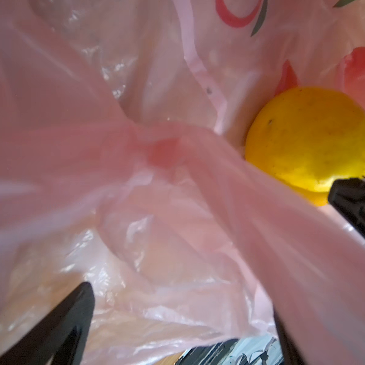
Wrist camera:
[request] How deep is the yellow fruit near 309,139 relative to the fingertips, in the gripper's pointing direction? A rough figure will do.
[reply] 5 cm
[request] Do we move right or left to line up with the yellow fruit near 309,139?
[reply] Right
